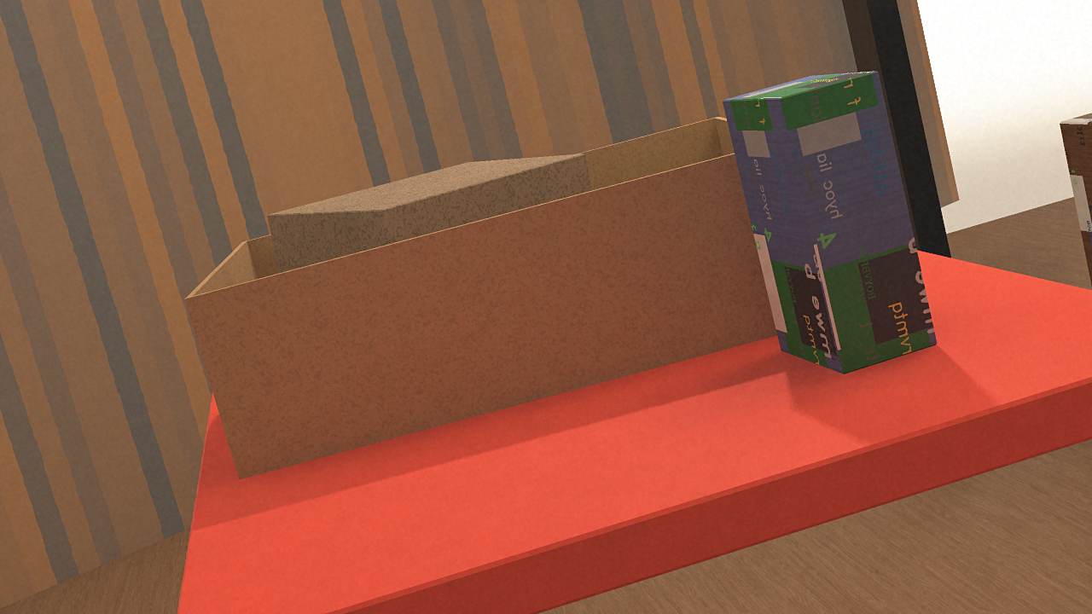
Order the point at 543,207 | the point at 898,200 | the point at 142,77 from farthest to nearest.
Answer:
the point at 142,77 > the point at 543,207 > the point at 898,200

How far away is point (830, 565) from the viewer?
9.734 ft

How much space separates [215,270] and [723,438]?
442 mm

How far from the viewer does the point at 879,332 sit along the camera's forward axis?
0.87 metres

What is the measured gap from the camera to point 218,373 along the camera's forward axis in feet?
3.21

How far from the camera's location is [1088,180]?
3381 millimetres

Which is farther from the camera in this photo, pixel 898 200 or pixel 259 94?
pixel 259 94

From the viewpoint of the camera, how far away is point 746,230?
98.9cm

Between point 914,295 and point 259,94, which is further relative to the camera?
point 259,94

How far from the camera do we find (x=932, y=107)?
6.35m

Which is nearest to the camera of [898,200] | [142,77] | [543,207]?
[898,200]

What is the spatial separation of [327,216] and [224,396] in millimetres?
150

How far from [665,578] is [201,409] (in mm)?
1843

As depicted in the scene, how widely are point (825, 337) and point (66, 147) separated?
370.2cm

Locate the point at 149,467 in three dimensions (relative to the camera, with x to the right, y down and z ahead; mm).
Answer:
(-1110, 450, 4382)

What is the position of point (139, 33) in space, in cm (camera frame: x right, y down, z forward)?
(-113.7, -76.5, 437.6)

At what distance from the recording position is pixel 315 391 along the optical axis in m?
0.99

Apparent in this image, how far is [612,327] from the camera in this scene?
0.99m

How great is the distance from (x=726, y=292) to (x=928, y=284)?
0.472 feet

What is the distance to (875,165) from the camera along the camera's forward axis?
859mm

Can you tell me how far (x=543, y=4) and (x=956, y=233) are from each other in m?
1.79

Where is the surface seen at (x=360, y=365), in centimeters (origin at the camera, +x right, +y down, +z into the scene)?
(-11.7, 3.7, 98.5)

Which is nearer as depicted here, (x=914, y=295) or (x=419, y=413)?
(x=914, y=295)
